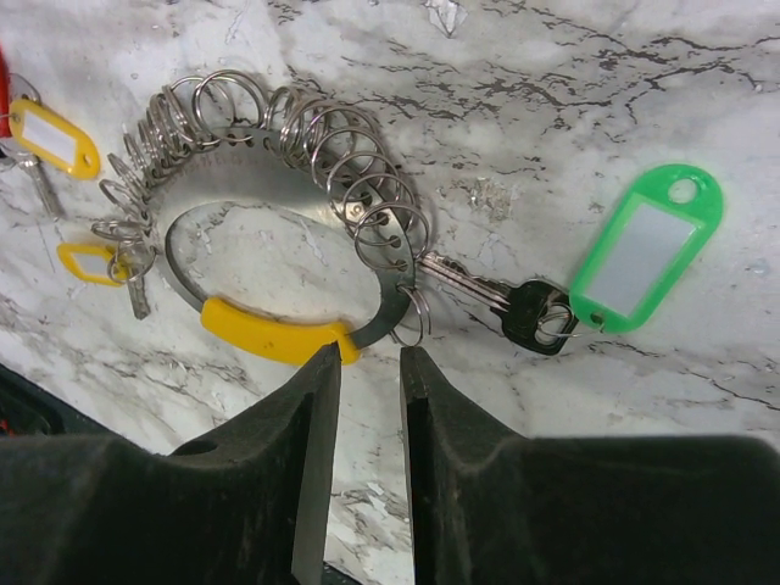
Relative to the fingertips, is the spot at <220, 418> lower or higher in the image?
In the image, the spot at <220, 418> appears lower than the fingertips.
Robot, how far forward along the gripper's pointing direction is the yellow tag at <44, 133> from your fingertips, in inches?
It's 4.4 in.
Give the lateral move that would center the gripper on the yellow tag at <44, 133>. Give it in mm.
Probably 147 mm to the left.
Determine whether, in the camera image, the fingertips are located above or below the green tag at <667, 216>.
The fingertips appear below the green tag at <667, 216> in the camera image.
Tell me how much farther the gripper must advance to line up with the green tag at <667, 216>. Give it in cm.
0.8 cm along the approach axis.
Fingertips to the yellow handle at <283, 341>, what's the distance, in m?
Around 0.060 m, I'd say.
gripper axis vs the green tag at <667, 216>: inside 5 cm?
no
